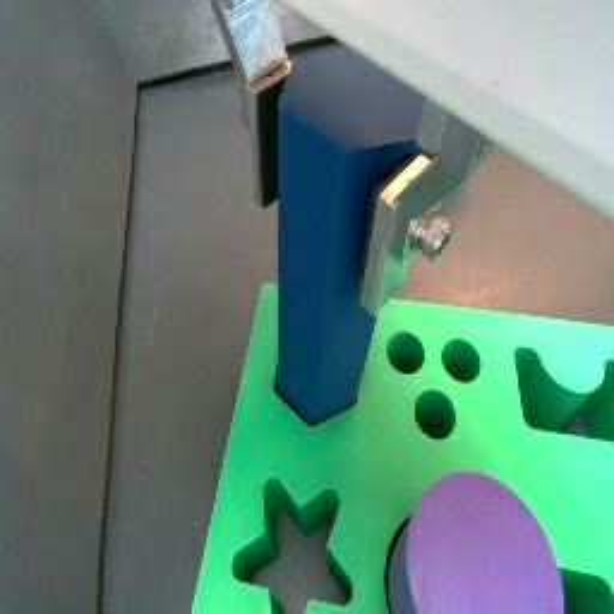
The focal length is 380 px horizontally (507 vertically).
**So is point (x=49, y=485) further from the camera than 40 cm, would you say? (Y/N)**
N

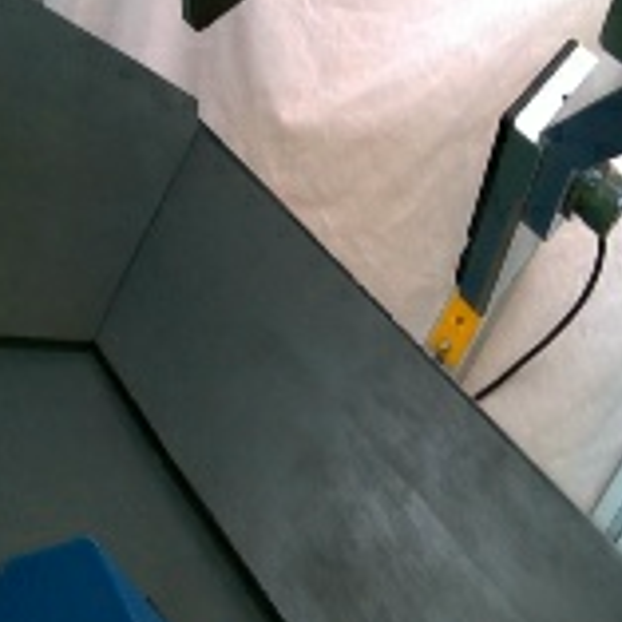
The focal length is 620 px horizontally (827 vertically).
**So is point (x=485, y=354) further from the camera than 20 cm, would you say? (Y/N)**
Y

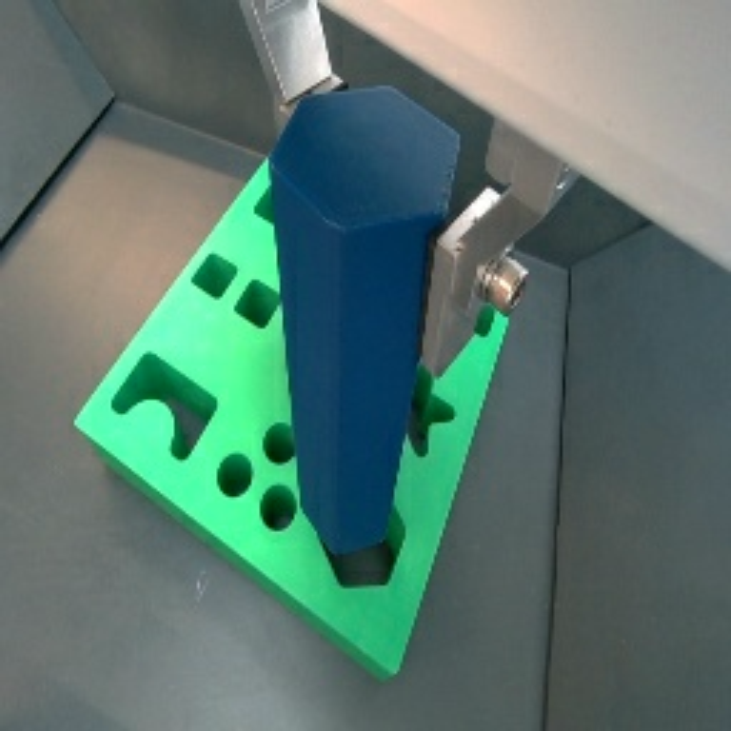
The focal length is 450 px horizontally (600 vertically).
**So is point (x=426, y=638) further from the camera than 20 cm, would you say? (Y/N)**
Y

